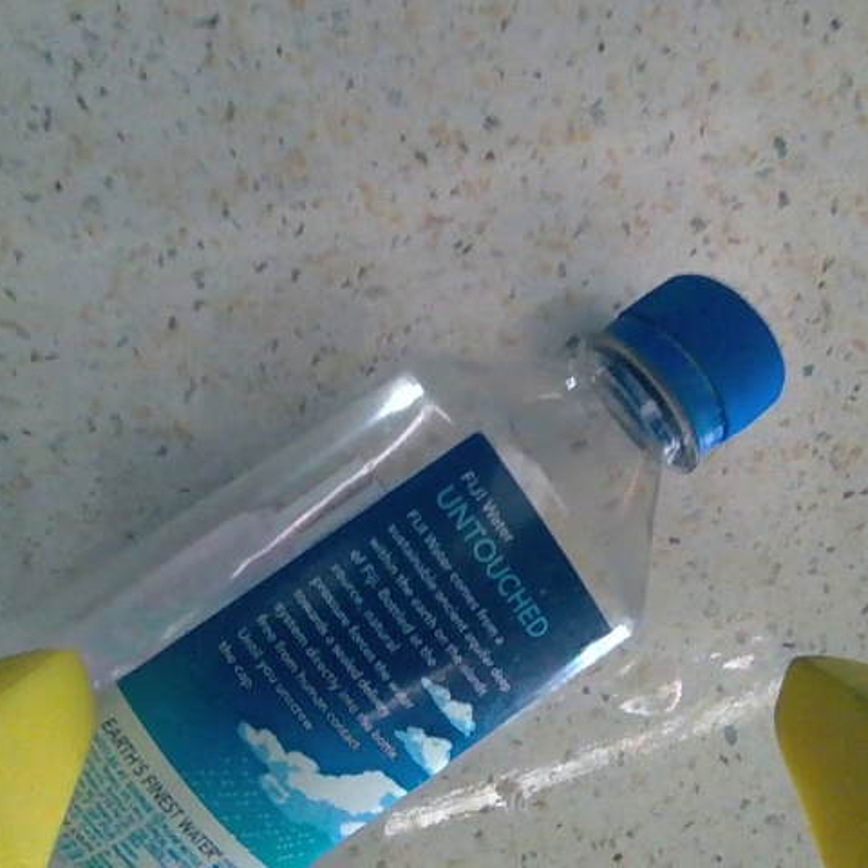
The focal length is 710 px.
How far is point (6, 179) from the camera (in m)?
0.133
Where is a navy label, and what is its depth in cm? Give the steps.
Pixel: (382, 651)
Edges: (190, 789), (550, 537)
Span in the image = √((550 − 190)² + (789 − 537)²) = 439 px
Real span ≈ 6.1 cm
Distance from the camera = focal length × real span / span in the image = 710 × 6.1 / 439 = 9.9 cm
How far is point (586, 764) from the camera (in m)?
0.168
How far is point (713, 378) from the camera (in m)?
0.117
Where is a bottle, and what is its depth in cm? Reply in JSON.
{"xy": [335, 624], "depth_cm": 9.8}
